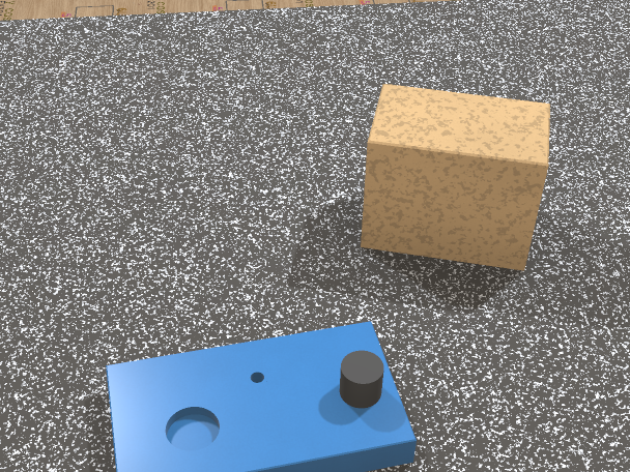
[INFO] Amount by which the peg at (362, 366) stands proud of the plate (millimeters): 15 millimetres
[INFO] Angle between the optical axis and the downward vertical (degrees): 48°
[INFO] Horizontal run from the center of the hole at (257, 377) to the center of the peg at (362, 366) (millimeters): 41 millimetres
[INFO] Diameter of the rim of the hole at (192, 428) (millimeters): 20 millimetres
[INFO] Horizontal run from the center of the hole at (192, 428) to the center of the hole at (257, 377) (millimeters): 34 millimetres
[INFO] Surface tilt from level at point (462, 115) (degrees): 0°
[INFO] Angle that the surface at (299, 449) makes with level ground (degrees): 0°
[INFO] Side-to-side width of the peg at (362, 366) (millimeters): 17 millimetres
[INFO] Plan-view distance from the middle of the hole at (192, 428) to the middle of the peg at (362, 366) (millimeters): 67 millimetres
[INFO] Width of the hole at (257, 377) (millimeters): 5 millimetres
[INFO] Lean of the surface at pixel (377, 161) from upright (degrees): 0°
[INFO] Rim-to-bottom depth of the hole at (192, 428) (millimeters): 5 millimetres
